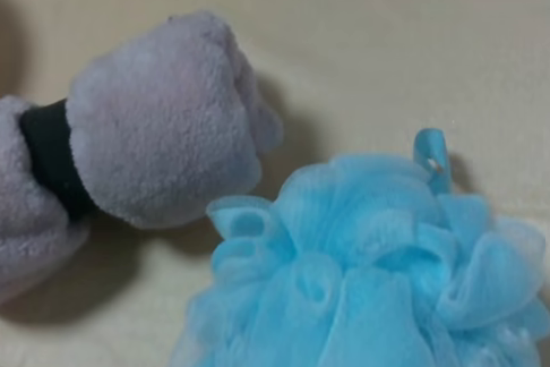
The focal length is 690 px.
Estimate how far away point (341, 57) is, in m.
0.402
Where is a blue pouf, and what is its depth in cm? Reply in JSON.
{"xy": [369, 327], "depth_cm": 22.1}
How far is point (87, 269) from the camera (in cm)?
36.6
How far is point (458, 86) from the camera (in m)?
0.387
